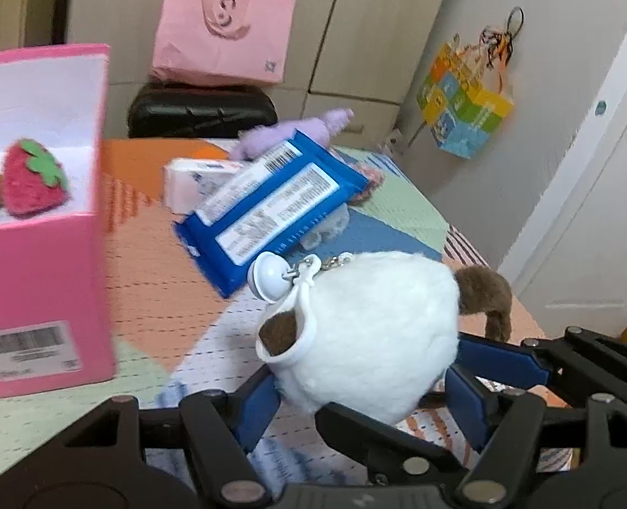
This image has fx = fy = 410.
What is the Euclidean distance between the point at [601, 244] and the point at [590, 283] (centimeters)? Number only.
17.8

Which of the two, the point at [478, 365] or the point at [602, 299], is further from the camera?
point at [602, 299]

Range to the point at [592, 51] (centimeters)? Number only.
63.9

Does the point at [601, 244] appear deeper in the image than the point at [430, 32]? Answer yes or no.
No

Tell me the distance from the camera to the point at [590, 283]. [centimeters] Number only.
108.1

Compute the depth of the point at [310, 80] in camera coordinates. [centimeters] Number only.
113.6

If you measured straight from the point at [430, 32] to the point at [478, 365] with a ruler, what would you get (centimeters)? Number only.
129.5

